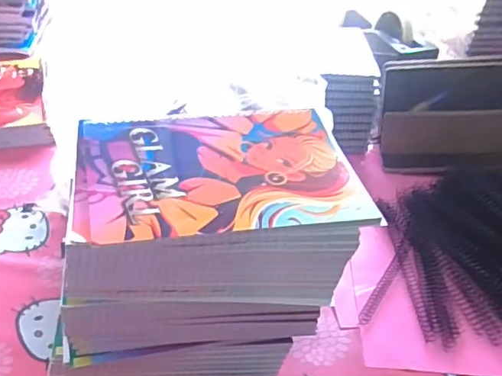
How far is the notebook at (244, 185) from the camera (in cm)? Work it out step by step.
Edge pixels: (71, 221), (375, 203)
Actual span: about 22.9 cm
Apparent span = sqrt((375 - 71)^2 + (221 - 203)^2) = 305 px
Focal length: about 530 px
Distance from the camera = focal length * actual span / apparent span = 530 * 22.9 / 305 = 39.8 cm
